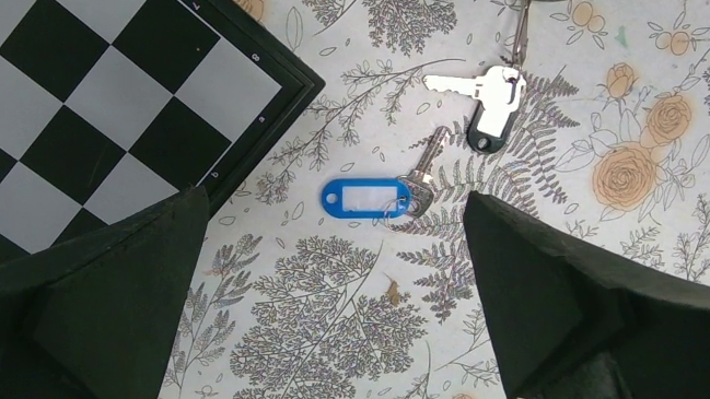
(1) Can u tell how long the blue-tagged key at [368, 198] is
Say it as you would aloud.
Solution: Two inches
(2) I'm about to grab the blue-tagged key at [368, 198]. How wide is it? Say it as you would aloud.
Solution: One inch
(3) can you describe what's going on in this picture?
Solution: a gripper is looking down at a surface covered in a floral and leafy print. there's a key with a blue tag in the middle, another key with a black tag up and to the right, and part of a black and white checkered board in the top left corner.
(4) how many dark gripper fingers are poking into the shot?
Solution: two
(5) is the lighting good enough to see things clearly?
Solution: yes, it's bright enough
